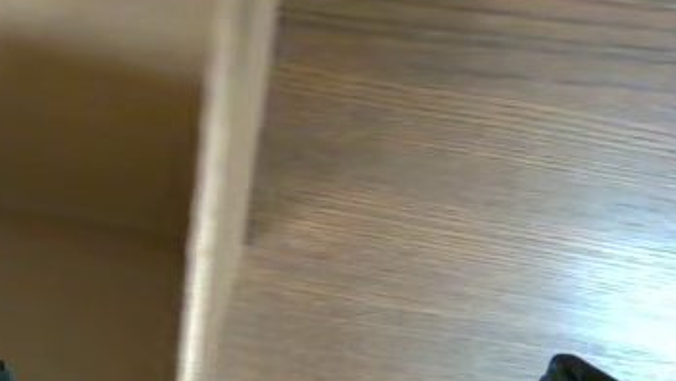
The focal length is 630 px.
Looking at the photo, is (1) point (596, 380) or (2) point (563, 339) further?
(2) point (563, 339)

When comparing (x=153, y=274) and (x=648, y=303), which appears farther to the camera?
(x=648, y=303)

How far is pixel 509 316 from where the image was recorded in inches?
10.57

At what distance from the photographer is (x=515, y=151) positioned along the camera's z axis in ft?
0.776

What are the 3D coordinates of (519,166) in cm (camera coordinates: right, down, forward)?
(6.7, -0.9, 23.9)

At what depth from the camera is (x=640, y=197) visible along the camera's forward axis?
24.4 cm

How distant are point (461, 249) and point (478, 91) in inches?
2.56

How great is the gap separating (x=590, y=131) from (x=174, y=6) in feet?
0.510

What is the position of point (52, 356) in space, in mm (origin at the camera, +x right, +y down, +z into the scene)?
(-90, 53, 191)

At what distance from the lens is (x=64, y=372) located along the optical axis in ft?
0.612

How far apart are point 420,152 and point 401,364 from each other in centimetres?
10.0

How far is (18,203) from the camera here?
250mm

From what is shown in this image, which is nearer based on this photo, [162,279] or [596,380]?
[596,380]

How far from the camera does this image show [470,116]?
0.231m

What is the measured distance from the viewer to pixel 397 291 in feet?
0.866

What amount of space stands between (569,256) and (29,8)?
0.226 m

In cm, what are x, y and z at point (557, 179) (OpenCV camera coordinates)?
(8.1, -0.4, 24.1)

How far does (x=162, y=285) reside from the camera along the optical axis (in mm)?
233

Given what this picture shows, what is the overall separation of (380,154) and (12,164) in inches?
5.81

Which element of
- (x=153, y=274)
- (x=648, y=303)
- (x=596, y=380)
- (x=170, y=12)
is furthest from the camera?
(x=648, y=303)

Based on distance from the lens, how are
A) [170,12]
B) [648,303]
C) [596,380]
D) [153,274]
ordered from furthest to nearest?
[648,303] → [153,274] → [170,12] → [596,380]

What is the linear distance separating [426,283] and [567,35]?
109 millimetres

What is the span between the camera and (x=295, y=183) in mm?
244
